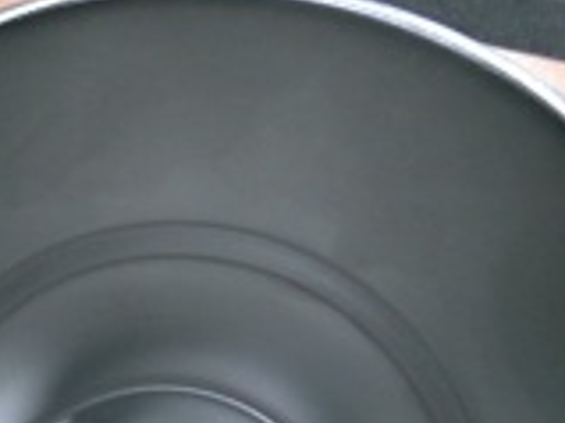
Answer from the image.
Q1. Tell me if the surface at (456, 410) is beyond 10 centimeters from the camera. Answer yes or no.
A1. no

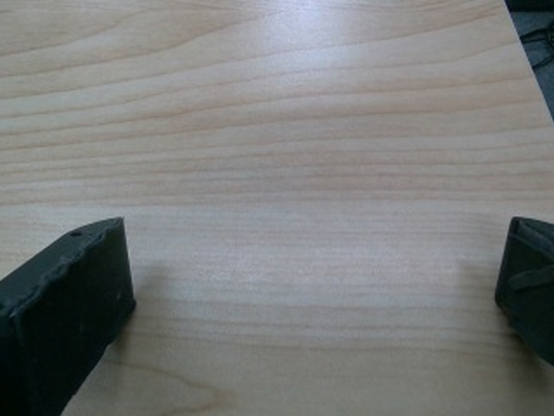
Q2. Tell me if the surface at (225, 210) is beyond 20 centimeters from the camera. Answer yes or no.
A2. no

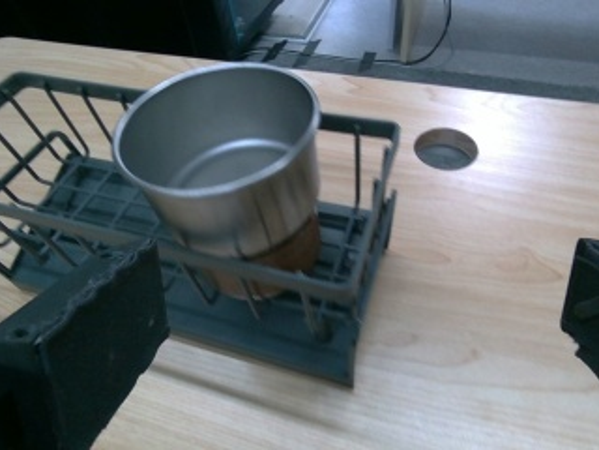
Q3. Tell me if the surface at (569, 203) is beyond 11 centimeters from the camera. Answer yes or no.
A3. yes

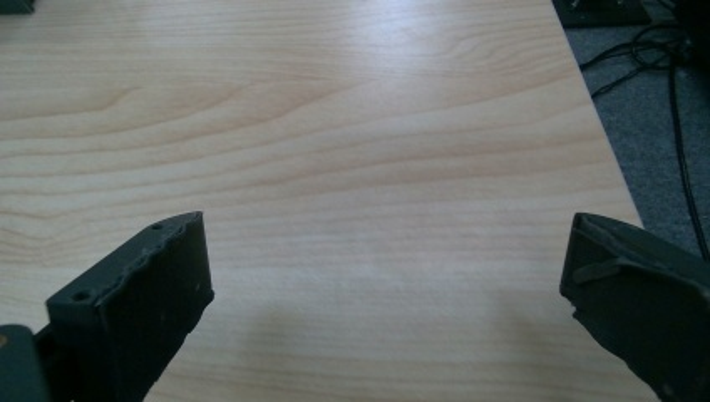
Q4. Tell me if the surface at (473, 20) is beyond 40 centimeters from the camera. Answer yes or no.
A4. no

